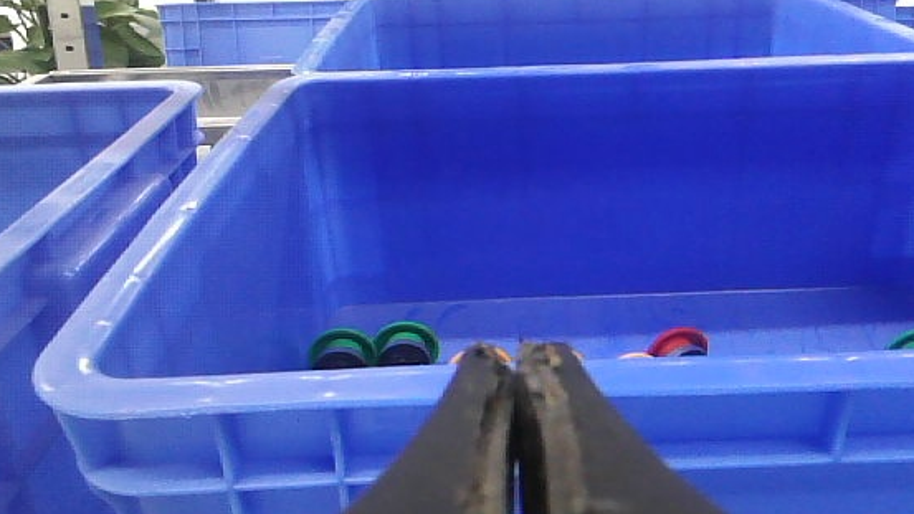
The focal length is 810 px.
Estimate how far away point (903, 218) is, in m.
0.536
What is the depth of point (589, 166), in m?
0.513
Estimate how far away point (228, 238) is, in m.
0.346
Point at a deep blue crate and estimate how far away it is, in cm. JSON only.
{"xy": [504, 28], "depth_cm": 80.9}
